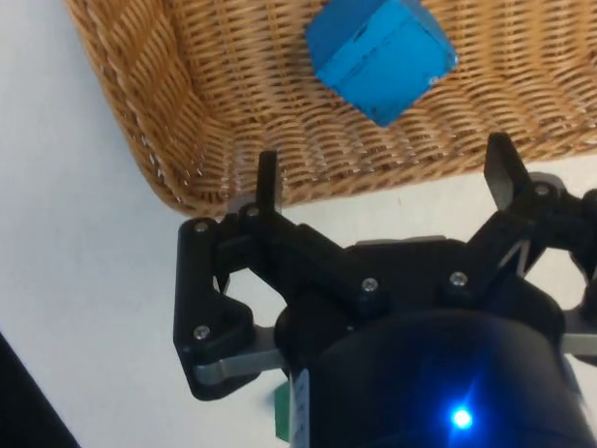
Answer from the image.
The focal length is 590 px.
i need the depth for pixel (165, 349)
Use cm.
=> Estimated at 50.8 cm.
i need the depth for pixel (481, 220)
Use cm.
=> Estimated at 43.4 cm.
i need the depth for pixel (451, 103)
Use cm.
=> Estimated at 34.4 cm.
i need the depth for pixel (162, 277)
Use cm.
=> Estimated at 45.3 cm.
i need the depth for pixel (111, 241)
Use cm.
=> Estimated at 42.7 cm.
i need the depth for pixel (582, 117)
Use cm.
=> Estimated at 32.7 cm.
